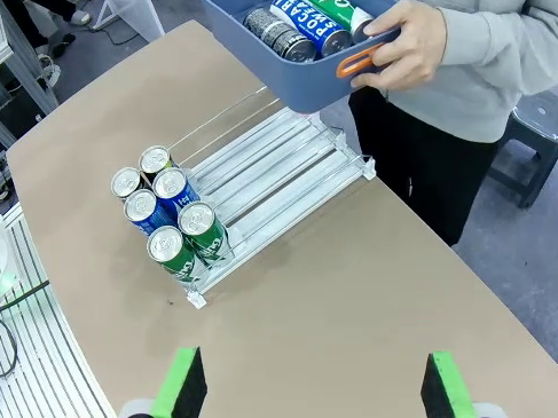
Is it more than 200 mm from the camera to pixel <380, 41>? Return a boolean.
true
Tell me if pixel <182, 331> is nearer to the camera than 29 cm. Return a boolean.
false
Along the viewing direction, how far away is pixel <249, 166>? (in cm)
74.3 cm
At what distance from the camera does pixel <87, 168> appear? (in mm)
810 mm
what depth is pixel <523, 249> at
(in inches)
58.8 in
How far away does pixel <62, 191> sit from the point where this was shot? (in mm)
794 mm
